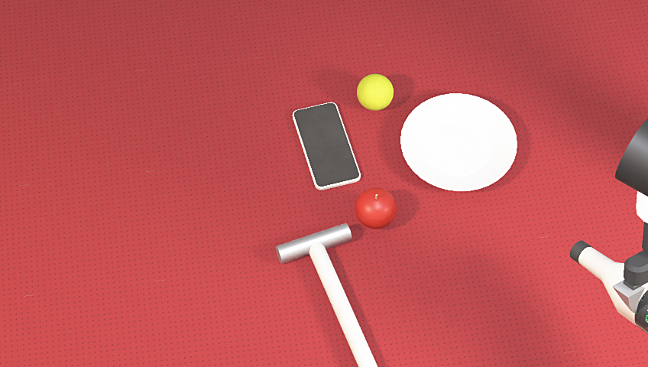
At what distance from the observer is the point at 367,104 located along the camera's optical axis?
2568 mm

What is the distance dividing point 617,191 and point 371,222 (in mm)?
382

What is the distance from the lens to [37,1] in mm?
2711

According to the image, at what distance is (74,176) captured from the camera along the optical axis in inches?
99.86

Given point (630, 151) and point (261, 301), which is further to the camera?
point (261, 301)

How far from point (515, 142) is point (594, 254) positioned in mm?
292

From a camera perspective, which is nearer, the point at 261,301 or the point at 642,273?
the point at 642,273

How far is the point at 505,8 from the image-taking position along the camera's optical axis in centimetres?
270.7

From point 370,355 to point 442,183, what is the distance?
0.308 meters

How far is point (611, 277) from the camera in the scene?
2271 mm

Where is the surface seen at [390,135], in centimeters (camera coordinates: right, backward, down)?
(10.2, -257.7, -7.4)

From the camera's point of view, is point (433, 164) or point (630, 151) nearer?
point (630, 151)

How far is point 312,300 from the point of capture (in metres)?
2.427

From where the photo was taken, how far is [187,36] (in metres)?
2.675

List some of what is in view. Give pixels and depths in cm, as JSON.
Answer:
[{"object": "hammer", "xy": [331, 283], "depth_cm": 241.3}, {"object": "ball", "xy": [374, 92], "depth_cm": 255.7}]

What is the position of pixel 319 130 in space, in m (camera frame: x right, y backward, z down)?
(-0.008, -2.572, -0.082)

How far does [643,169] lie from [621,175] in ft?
0.112

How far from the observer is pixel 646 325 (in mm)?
2218
